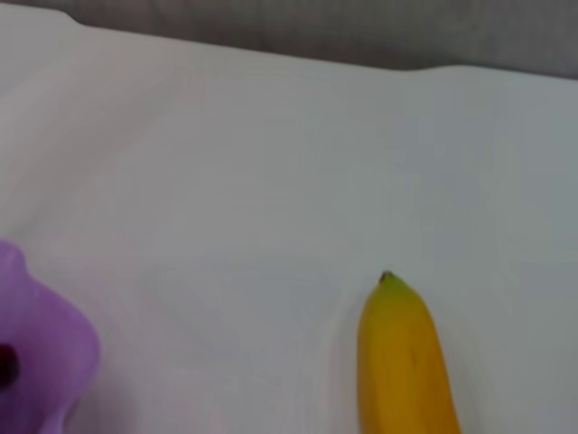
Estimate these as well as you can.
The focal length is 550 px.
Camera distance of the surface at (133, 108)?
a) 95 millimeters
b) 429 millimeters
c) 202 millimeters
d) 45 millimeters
b) 429 millimeters
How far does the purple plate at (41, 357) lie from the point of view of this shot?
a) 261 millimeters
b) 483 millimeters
a) 261 millimeters
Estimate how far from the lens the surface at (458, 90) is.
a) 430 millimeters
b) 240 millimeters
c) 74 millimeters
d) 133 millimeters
a) 430 millimeters
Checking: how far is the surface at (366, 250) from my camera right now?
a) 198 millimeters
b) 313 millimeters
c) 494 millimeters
b) 313 millimeters
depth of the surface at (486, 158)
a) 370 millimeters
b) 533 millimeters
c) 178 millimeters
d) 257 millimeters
a) 370 millimeters
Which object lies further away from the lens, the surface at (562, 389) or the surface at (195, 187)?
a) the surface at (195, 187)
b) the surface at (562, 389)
a) the surface at (195, 187)
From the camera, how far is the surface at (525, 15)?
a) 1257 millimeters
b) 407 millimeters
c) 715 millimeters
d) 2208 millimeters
b) 407 millimeters
